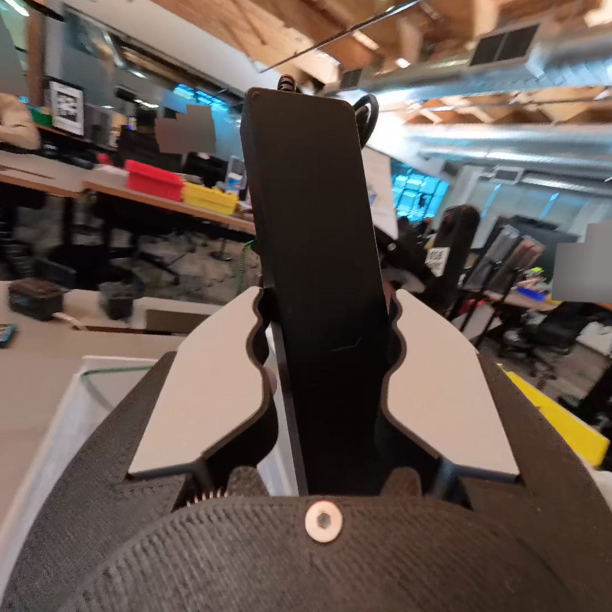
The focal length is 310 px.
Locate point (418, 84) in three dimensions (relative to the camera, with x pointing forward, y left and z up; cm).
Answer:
(376.4, -140.8, 271.5)

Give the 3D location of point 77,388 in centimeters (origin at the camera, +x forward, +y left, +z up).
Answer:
(36.7, 25.4, -9.5)

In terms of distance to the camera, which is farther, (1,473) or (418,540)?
(1,473)

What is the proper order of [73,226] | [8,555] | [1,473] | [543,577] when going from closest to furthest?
[543,577] → [8,555] → [1,473] → [73,226]

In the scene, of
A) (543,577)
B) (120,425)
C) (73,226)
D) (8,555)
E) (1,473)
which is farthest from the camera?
(73,226)

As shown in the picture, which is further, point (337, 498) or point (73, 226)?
point (73, 226)

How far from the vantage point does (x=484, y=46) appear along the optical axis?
2.816m

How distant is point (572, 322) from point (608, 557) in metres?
4.172

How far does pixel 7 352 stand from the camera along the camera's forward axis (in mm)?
510

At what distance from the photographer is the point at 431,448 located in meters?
0.063

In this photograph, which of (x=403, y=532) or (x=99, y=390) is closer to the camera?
(x=403, y=532)

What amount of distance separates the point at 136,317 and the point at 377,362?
0.700 meters

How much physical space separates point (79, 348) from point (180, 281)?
2284 millimetres

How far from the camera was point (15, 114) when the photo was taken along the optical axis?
73.82 inches

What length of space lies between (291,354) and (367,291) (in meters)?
0.040

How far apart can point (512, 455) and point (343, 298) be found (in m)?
0.077

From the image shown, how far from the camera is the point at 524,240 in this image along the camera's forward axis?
58.02 inches

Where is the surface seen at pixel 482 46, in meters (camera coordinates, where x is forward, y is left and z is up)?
(2.827, -1.675, 2.425)

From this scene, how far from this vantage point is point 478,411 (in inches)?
2.75

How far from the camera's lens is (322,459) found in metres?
0.120

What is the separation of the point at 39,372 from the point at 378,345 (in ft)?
1.862

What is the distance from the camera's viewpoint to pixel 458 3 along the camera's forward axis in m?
3.080

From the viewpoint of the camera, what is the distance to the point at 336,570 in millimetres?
44
